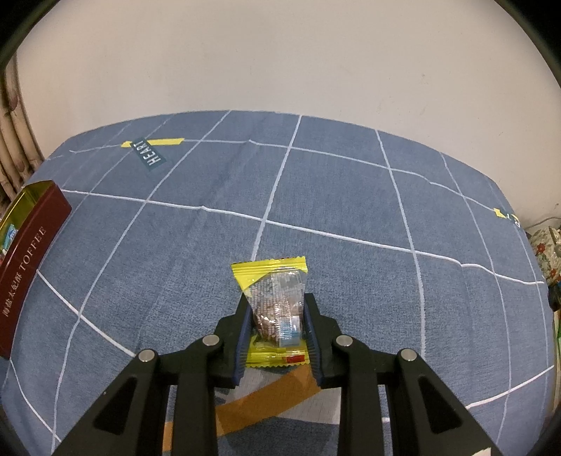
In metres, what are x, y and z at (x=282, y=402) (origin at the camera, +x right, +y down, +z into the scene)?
(0.003, 0.087, 0.093)

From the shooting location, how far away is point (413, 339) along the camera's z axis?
11.1 centimetres

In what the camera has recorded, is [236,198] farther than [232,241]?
Yes

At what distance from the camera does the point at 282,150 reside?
240 mm

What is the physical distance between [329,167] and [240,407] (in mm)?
228

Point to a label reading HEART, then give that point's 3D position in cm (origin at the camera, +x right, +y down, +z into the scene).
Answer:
(151, 154), at (-17.4, -12.2, 24.7)

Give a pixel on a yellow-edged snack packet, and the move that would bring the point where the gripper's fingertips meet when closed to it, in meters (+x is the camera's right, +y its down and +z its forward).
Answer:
[275, 302], offset (-0.001, -0.007, -0.024)

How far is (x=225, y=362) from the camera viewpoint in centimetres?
6.7

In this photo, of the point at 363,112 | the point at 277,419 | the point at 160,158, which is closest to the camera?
the point at 277,419

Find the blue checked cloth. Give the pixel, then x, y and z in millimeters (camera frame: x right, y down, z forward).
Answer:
[351, 196], at (71, -43, 192)

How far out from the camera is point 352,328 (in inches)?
4.69

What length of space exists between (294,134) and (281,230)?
0.175m

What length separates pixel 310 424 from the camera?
0.277 feet

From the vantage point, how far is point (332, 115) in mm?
304

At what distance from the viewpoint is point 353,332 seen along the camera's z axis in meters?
0.118

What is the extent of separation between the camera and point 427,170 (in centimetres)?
23.6

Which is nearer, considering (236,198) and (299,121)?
(236,198)

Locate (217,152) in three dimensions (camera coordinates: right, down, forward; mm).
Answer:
(-71, -108, 238)

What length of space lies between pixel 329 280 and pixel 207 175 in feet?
0.519

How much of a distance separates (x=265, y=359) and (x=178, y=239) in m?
0.112

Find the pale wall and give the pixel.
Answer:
(281, 53)
